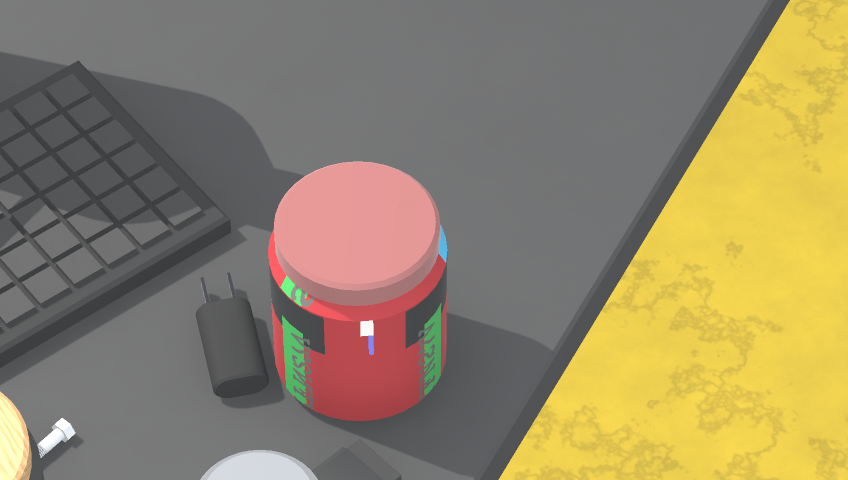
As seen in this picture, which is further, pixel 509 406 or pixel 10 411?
pixel 509 406

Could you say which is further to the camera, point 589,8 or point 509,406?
point 589,8

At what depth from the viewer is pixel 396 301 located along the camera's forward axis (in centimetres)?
134.9

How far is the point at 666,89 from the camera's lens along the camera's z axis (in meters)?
1.540

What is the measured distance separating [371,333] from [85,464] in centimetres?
15.0

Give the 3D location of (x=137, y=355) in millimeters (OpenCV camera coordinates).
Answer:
(-134, 54, 1435)

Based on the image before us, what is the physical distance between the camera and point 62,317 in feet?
4.706

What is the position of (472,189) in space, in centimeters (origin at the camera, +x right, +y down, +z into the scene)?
(2.4, -2.5, 149.9)

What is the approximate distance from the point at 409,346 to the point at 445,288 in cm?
3.1

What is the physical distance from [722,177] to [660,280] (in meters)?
0.122

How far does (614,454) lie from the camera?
2355mm

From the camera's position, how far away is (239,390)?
1.416 meters

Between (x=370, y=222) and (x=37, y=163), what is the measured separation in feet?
0.694

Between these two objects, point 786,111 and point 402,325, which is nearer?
point 402,325

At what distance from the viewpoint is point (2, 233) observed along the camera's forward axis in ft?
4.789

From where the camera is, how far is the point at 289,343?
1.383m

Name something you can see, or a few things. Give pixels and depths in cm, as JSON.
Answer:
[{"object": "charger", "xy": [231, 345], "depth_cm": 141.9}]

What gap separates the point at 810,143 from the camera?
8.375 feet
